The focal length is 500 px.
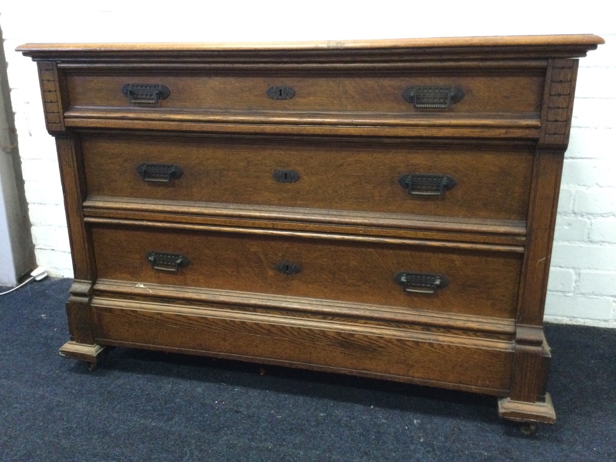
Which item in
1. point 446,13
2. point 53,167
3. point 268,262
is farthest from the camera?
point 53,167

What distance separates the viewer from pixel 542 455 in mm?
1236

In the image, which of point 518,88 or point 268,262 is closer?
point 518,88

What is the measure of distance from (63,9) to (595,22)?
1.88m

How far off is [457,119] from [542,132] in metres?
0.19

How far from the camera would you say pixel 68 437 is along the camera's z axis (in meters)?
1.30

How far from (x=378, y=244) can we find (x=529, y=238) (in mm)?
357

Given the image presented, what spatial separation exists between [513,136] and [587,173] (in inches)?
28.6

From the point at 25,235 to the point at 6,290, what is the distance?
0.81ft

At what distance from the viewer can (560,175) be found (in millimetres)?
1143

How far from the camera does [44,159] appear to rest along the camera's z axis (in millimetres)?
2076

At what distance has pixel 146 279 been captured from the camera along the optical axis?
4.85 ft

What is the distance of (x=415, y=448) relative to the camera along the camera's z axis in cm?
126

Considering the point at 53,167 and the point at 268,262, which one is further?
the point at 53,167

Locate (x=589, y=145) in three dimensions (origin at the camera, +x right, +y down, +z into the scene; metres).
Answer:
(0.93, -0.28, 1.66)

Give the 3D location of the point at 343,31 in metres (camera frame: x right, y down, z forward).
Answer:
(0.12, -0.69, 1.73)

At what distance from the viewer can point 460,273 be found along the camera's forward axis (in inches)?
49.8

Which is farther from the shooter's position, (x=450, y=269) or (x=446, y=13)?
(x=446, y=13)

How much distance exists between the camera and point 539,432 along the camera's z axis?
1.32 m

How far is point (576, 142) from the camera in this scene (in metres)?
1.66

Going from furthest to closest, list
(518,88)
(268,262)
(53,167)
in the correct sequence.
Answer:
(53,167) > (268,262) > (518,88)

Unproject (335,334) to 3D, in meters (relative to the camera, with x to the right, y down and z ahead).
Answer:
(0.07, 0.28, 1.35)

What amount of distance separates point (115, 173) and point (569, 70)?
1168 mm
